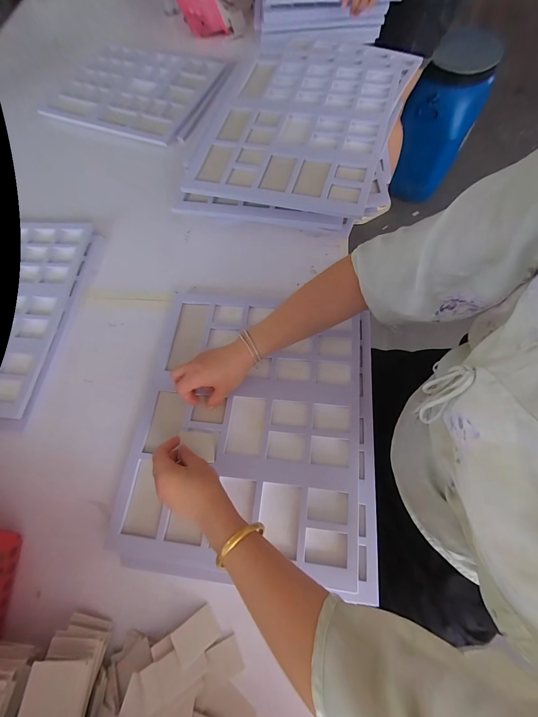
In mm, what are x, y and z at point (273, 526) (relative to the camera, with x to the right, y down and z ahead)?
(7, 230, 404)

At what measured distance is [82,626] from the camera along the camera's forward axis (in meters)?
0.382

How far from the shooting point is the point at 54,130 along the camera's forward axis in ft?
2.631

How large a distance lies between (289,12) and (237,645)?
1382mm

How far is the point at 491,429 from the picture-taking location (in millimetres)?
221

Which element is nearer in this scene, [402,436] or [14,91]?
[402,436]

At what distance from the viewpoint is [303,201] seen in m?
0.527

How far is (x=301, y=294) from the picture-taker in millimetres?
390

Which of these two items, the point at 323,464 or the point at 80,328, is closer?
the point at 323,464

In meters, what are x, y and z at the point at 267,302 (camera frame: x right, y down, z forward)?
(-0.003, -0.104, 0.546)

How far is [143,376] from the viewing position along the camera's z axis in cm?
54.3

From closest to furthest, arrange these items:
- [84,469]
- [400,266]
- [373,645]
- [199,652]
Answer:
1. [373,645]
2. [400,266]
3. [199,652]
4. [84,469]

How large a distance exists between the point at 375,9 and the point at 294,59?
33.2 cm

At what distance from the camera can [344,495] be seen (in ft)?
1.358

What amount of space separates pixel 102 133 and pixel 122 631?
1041mm

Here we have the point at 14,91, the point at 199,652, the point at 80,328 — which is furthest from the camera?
the point at 14,91

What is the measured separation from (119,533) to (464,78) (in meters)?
1.816

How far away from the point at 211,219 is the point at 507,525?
0.632 meters

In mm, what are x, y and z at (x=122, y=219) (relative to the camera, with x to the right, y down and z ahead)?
(-326, -309, 657)

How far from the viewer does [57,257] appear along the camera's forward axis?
62.1 centimetres

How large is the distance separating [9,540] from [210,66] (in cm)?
118.5

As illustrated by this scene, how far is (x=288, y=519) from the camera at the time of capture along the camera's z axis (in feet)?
1.336
